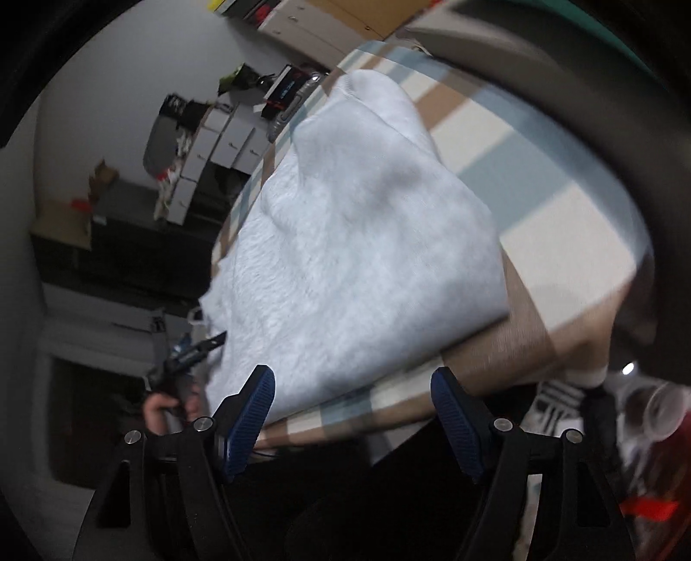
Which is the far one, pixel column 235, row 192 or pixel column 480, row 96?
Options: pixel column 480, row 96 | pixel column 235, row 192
pixel column 235, row 192

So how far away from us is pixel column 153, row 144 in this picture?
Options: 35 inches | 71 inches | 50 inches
50 inches

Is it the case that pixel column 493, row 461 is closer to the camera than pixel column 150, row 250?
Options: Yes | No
Yes

